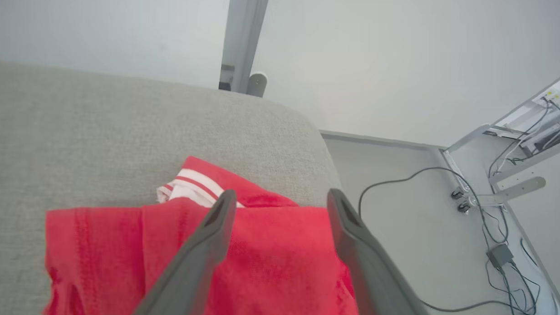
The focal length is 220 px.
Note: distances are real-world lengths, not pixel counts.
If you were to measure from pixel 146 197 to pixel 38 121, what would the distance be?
14.1cm

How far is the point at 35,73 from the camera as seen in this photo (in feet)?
0.808

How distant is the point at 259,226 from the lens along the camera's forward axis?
0.615 feet

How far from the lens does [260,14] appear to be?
0.419 m

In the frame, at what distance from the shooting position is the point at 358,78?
620 millimetres

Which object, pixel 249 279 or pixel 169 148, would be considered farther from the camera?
pixel 169 148

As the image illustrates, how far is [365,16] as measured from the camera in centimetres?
47.9

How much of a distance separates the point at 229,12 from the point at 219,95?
0.597 feet

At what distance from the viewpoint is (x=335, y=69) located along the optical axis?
578 millimetres

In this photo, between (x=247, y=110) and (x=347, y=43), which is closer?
(x=247, y=110)

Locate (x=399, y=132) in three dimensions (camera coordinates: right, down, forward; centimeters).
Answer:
(46.2, -9.7, 86.6)

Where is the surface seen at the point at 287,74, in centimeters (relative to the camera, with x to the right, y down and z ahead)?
(2.1, -20.9, 56.0)

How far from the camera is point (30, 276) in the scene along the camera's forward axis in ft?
0.471

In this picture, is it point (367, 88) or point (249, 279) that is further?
point (367, 88)

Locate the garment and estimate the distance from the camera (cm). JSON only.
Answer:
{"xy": [272, 257], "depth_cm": 17.3}

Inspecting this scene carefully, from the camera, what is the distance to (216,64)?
1.452 feet

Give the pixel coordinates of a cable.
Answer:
(506, 279)

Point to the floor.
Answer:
(417, 248)

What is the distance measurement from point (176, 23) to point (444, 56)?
675 millimetres

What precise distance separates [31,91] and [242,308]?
1.043 ft
